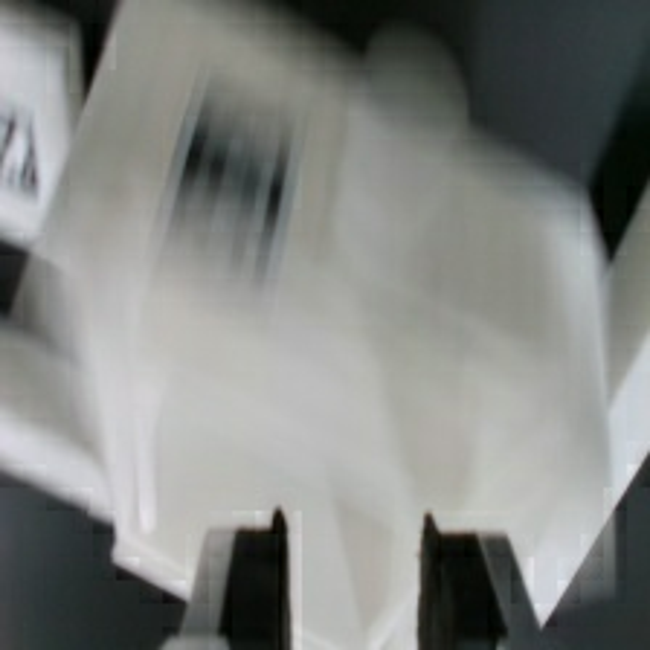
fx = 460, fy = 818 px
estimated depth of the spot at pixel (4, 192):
20.3 cm
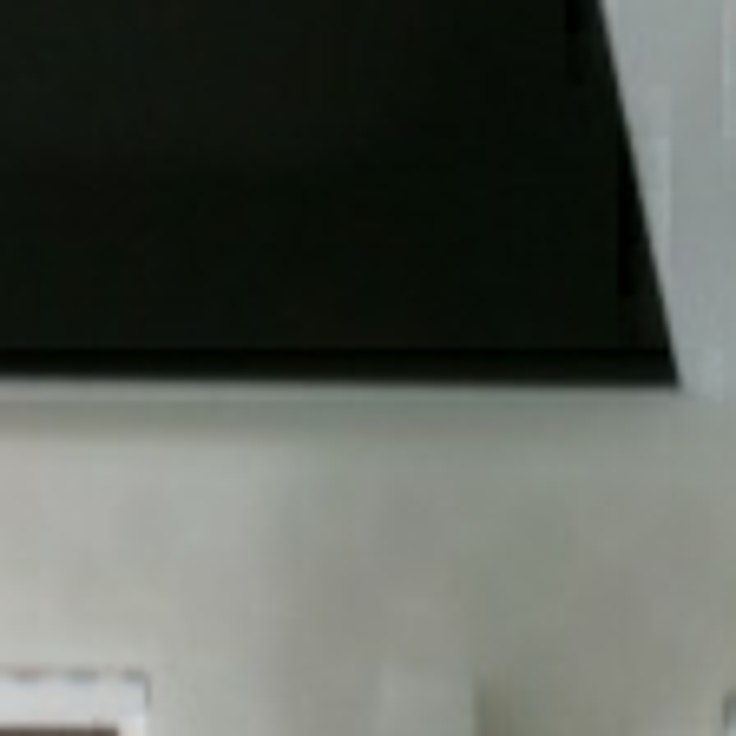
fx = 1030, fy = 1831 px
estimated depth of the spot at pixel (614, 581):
7.6 cm
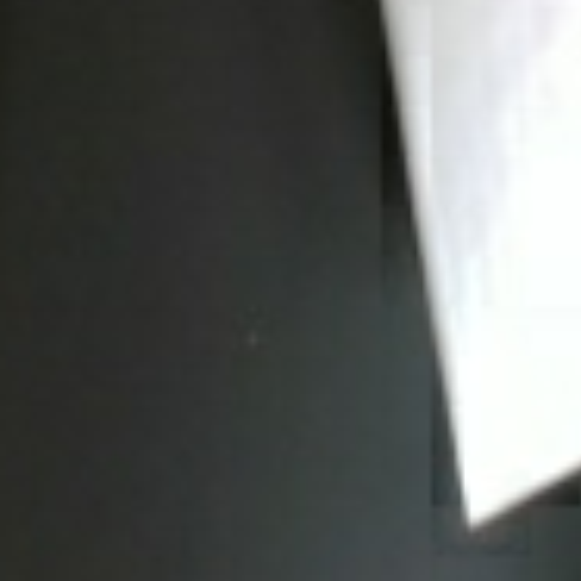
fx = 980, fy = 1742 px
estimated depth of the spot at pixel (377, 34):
14.2 cm
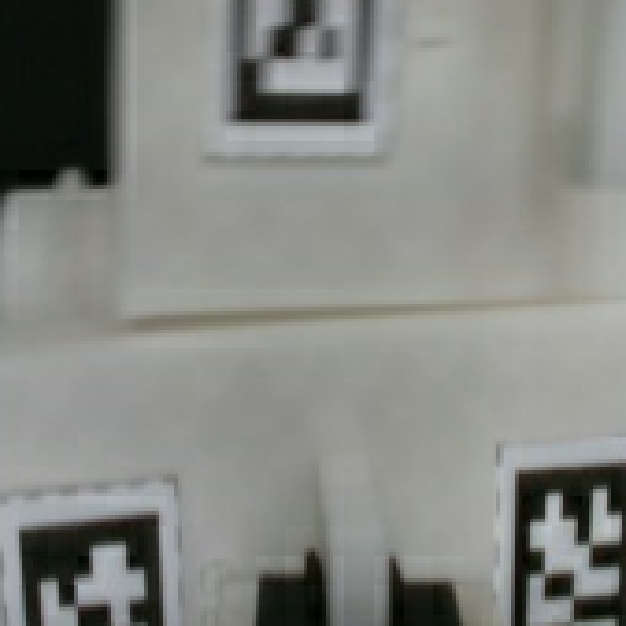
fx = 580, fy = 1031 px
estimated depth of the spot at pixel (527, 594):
8.1 cm
